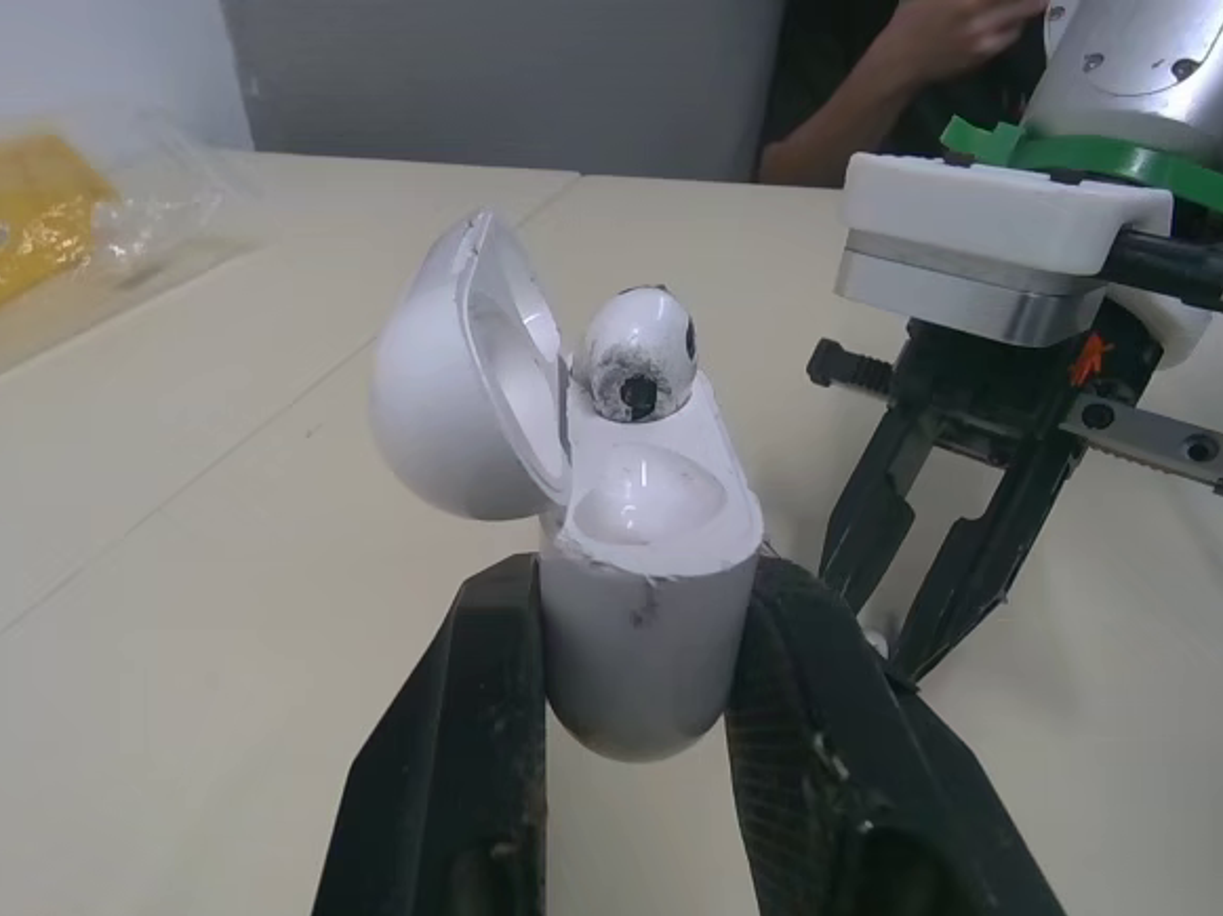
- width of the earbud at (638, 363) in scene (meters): 0.012
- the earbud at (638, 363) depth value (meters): 0.084
